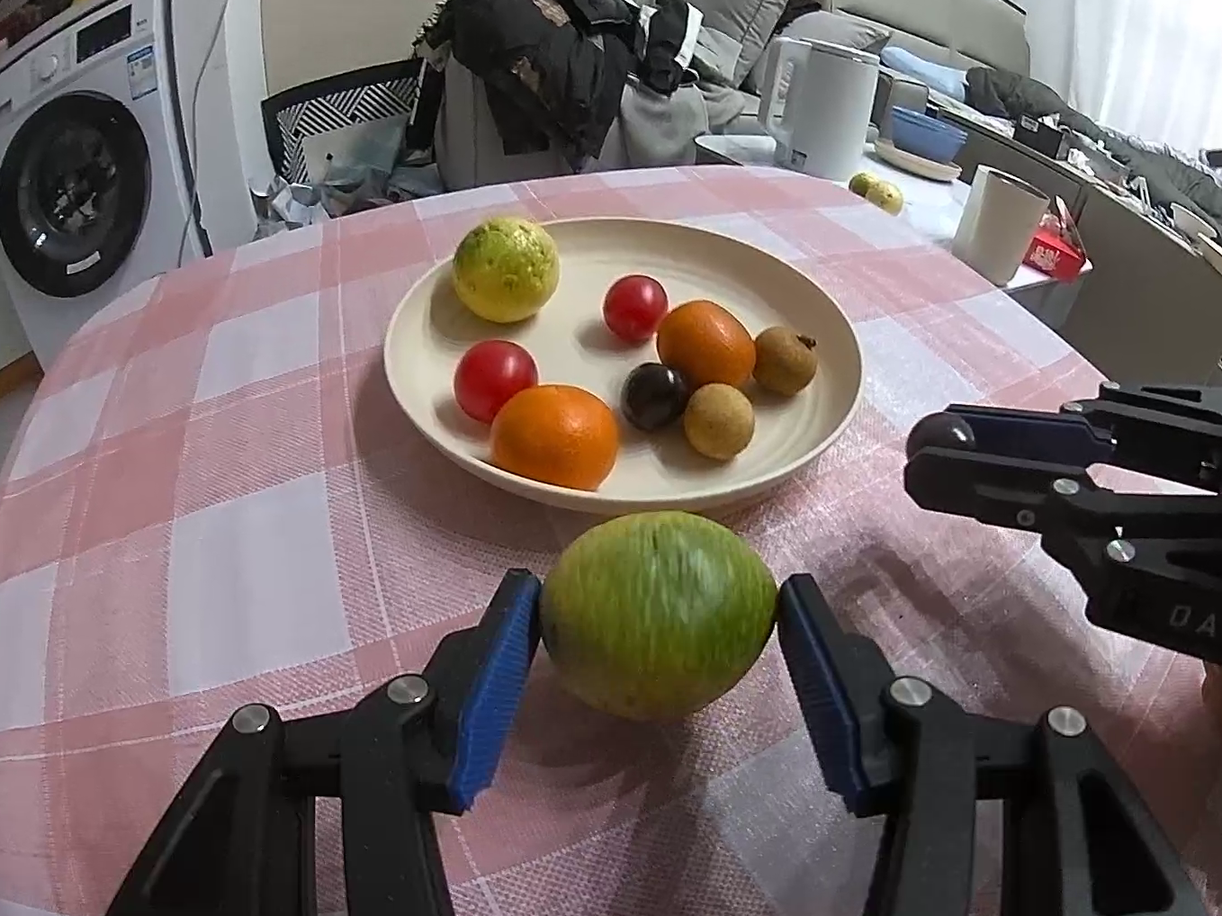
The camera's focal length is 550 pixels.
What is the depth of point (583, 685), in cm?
10.6
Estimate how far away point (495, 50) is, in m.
0.791
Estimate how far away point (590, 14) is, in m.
0.840
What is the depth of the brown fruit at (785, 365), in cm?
22.8
